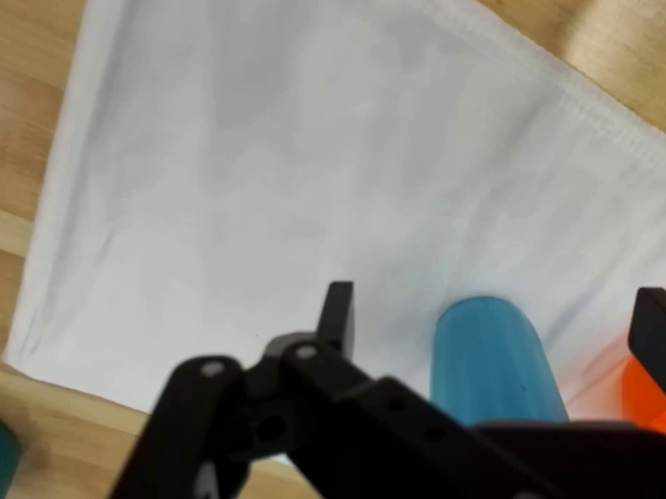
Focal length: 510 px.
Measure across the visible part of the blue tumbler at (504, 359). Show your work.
Real span ≈ 5.4 cm
Opposite edges: (432, 363), (545, 358)
Span in pixels = sqrt((545 - 432)^2 + (363 - 358)^2) = 113 px
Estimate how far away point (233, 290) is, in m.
0.274
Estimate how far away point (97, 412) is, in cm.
34.7
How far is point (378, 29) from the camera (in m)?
0.199
